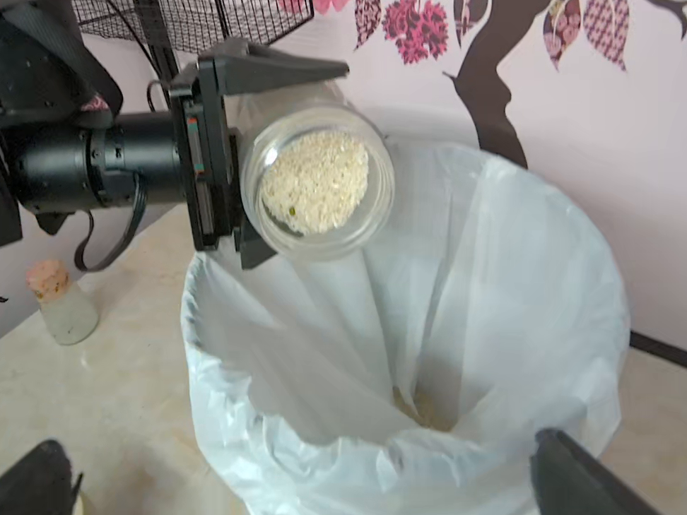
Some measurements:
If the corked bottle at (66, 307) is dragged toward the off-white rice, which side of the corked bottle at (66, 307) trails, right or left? left
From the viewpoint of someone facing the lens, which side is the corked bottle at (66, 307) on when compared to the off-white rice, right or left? right
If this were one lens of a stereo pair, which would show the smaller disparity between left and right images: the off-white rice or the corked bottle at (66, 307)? the corked bottle
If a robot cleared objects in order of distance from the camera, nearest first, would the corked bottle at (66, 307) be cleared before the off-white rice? no
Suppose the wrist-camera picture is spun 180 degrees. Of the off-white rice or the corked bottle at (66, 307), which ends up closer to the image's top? the corked bottle
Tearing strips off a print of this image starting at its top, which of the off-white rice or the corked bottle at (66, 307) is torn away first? the off-white rice
